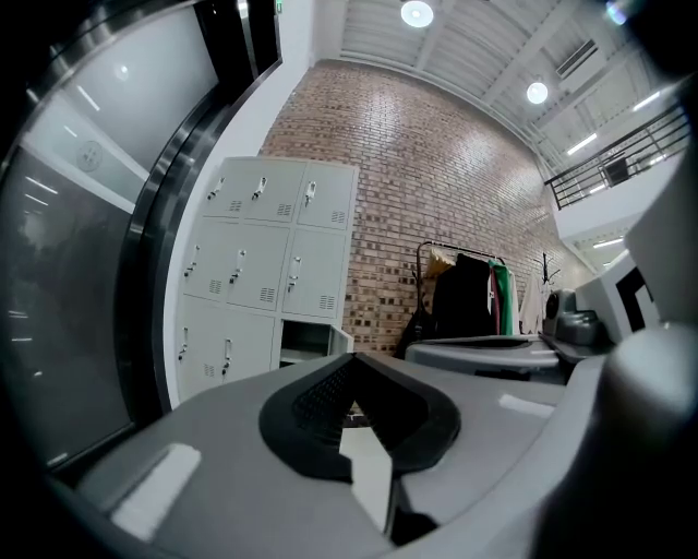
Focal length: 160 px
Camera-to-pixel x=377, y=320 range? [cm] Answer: 122cm
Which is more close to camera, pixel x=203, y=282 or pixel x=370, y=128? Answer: pixel x=203, y=282
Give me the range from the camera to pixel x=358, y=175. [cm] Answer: 90cm
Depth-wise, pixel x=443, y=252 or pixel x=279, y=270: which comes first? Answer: pixel x=279, y=270
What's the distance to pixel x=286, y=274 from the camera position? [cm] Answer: 76cm
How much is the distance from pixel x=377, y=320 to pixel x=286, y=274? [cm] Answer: 77cm
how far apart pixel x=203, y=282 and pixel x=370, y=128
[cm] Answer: 215cm
